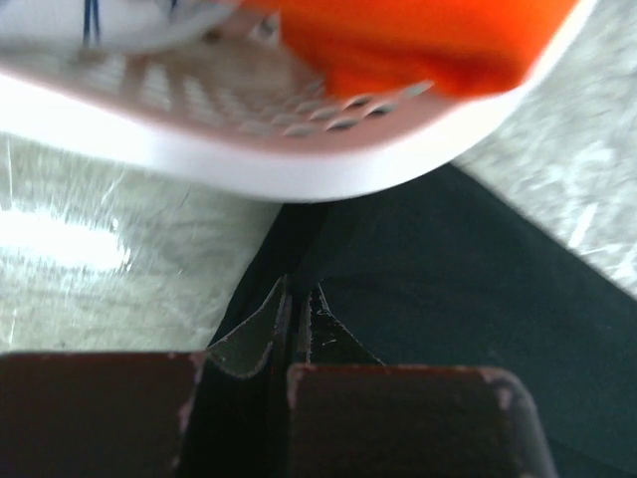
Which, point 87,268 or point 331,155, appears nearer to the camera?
point 331,155

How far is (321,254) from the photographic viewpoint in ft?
0.629

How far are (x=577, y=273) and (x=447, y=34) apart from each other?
0.763 ft

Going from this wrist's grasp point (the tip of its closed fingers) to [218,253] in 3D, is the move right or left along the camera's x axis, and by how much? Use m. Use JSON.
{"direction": "left", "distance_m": 0.038}

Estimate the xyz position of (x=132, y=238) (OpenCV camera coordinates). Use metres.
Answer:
(-0.076, -0.001, 0.160)

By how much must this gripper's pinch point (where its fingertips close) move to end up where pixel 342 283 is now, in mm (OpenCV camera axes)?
(19, 4, 51)

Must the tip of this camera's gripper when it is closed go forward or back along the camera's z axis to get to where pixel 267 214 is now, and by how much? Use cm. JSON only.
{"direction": "forward", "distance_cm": 2.6}

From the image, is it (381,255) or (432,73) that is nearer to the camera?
(432,73)

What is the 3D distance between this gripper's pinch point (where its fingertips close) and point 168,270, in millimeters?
62

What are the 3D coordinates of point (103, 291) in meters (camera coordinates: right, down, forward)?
(-0.090, 0.021, 0.163)

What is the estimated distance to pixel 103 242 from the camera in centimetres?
15.7

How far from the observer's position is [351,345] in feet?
0.279

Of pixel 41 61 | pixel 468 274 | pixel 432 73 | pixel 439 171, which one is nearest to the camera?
pixel 41 61

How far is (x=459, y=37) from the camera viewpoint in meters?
0.078

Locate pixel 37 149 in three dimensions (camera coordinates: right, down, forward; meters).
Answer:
(-0.101, -0.033, 0.139)

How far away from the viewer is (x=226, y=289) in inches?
7.13

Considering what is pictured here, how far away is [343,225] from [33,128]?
0.141 meters

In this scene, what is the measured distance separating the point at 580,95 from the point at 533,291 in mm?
114

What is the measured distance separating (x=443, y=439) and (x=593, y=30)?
0.812 feet

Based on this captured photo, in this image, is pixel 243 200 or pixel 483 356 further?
pixel 483 356

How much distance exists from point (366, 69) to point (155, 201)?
4.02 inches

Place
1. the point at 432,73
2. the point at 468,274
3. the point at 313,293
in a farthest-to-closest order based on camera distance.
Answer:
the point at 468,274
the point at 313,293
the point at 432,73

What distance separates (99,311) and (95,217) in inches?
1.64

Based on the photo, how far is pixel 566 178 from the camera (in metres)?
0.226

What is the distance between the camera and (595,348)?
264mm

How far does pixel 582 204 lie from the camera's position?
9.34 inches

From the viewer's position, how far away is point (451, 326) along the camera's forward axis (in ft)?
0.739
